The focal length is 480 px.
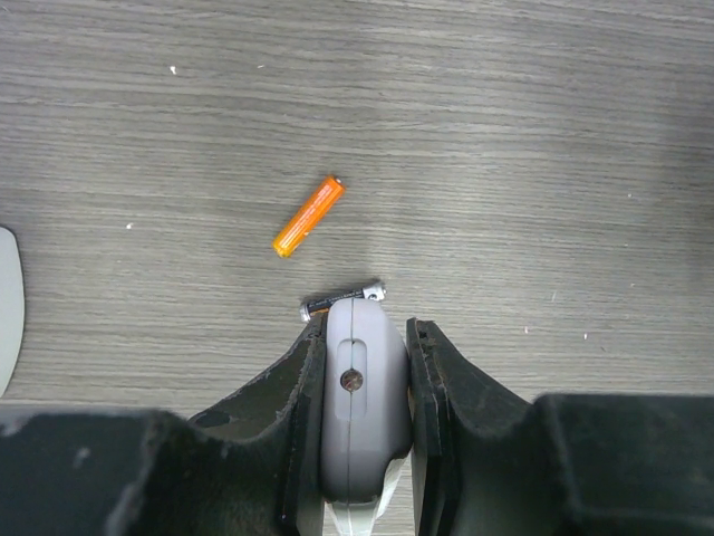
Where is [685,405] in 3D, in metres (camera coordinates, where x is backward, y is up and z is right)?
(-0.034, -0.010, 0.024)

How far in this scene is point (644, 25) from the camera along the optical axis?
20.5cm

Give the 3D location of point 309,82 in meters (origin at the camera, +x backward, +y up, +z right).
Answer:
(-0.209, 0.080, -0.020)

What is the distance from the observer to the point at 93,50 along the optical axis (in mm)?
203

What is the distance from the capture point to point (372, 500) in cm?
9.8

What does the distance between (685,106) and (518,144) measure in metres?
0.082

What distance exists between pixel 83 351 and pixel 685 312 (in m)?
0.319

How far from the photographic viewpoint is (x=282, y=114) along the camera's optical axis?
8.41 inches

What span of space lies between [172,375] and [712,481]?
258 millimetres

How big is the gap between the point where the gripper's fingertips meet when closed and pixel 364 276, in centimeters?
9.2

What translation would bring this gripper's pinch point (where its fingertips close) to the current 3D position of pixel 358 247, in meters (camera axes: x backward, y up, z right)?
(-0.086, 0.029, -0.005)

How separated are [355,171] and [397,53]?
5.4 centimetres

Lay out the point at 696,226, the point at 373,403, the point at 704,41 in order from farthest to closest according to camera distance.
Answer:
the point at 696,226 > the point at 704,41 > the point at 373,403

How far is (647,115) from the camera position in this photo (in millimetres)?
218

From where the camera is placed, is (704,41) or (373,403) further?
(704,41)

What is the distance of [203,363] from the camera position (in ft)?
0.831

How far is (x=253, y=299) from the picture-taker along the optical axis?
0.795 feet

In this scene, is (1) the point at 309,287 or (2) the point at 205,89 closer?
(2) the point at 205,89

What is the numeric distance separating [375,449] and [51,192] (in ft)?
0.655

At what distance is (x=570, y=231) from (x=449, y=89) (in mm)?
93

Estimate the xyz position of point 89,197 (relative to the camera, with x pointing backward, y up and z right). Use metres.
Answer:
(-0.223, 0.032, -0.120)

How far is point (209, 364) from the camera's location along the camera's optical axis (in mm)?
253

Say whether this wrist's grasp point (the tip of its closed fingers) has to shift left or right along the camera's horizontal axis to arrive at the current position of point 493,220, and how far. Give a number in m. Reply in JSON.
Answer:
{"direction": "right", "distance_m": 0.061}

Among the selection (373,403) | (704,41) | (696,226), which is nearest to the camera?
(373,403)

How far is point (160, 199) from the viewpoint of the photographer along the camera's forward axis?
0.736 ft

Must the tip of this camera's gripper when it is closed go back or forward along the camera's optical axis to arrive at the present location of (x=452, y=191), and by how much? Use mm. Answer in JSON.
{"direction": "forward", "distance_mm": 78}
